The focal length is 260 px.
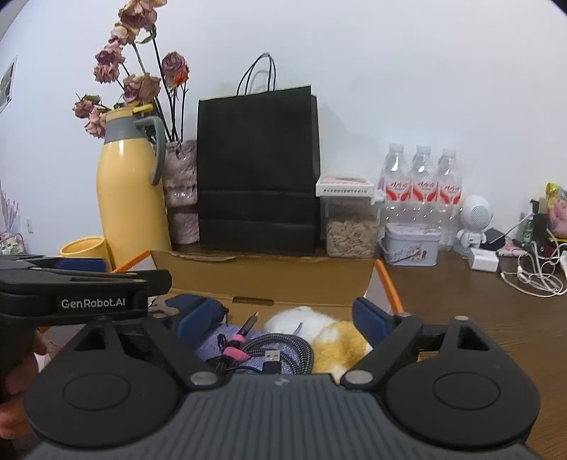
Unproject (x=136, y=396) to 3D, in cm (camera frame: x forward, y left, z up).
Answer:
(4.3, 3.2, -3.5)

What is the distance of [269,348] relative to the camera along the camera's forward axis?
0.20m

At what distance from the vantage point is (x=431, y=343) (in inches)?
3.06

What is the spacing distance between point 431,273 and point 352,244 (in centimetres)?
15.9

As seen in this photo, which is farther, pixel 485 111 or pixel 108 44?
pixel 485 111

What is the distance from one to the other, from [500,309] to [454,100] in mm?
448

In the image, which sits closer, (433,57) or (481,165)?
(433,57)

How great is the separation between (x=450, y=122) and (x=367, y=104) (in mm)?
197

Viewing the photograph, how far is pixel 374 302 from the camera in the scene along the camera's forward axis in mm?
285

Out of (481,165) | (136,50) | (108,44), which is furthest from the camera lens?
(481,165)

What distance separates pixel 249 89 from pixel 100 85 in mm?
579

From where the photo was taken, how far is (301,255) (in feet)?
1.70

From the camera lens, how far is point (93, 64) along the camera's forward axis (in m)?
0.61

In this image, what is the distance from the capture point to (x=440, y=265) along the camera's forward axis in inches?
17.50

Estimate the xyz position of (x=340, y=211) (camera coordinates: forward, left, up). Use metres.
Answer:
(0.473, -0.102, 0.046)

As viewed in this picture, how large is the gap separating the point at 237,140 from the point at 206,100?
0.395ft

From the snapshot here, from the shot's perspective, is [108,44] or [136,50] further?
[136,50]

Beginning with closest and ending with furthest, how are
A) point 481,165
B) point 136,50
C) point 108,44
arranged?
1. point 108,44
2. point 136,50
3. point 481,165

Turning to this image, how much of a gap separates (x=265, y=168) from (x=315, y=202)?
0.12 m

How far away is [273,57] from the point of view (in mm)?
510

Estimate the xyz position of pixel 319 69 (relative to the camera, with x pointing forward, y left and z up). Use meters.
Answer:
(0.499, -0.079, 0.370)

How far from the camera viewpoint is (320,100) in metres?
0.52

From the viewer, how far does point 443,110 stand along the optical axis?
46.0 centimetres
